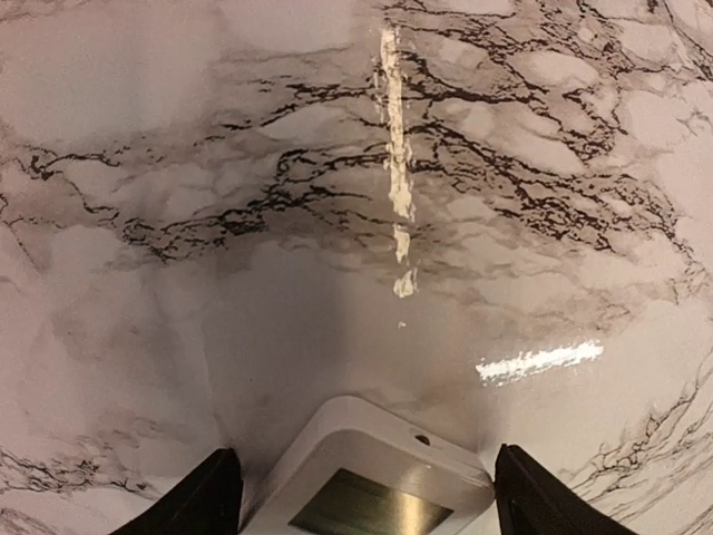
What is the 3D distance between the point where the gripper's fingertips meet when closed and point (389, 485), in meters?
0.01

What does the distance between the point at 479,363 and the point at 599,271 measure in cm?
4.3

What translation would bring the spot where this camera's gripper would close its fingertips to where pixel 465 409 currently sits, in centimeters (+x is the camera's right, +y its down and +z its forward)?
(2.7, -1.6, 0.3)

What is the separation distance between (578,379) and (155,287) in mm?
120

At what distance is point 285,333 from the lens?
0.09 m

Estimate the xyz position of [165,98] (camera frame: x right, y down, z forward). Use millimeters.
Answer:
(-45, -40, 71)

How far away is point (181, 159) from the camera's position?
7.5 centimetres

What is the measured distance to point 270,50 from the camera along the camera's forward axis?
0.07 meters

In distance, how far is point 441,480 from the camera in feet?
0.28

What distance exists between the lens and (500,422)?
0.324ft

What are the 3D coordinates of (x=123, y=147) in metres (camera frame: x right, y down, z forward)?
(-0.056, -0.030, 0.073)

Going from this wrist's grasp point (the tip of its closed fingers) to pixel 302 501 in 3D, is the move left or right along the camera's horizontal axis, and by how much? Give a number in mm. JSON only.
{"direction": "left", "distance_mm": 17}

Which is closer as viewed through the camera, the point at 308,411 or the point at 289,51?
the point at 289,51

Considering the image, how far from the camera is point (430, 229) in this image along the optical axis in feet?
0.27

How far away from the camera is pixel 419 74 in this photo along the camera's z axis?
0.07 m

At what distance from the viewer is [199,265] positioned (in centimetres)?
8.1

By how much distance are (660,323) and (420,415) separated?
0.279ft

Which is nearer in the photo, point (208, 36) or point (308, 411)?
point (208, 36)

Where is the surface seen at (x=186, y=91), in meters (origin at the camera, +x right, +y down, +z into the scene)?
(-0.040, -0.041, 0.071)

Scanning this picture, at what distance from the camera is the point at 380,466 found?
0.08 m

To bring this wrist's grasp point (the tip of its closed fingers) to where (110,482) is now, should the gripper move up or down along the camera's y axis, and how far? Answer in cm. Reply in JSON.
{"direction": "down", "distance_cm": 1.7}

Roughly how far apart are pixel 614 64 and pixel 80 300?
0.516ft

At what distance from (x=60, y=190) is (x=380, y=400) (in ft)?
0.33

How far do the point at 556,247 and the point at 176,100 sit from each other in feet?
0.32
